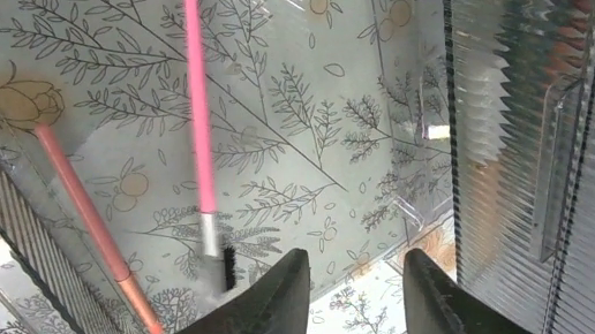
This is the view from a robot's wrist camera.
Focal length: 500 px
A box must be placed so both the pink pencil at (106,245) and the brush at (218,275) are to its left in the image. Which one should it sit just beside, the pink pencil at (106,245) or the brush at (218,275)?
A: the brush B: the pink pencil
A: the brush
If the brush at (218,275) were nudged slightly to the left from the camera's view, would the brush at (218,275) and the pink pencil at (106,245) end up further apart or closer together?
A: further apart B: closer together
B: closer together
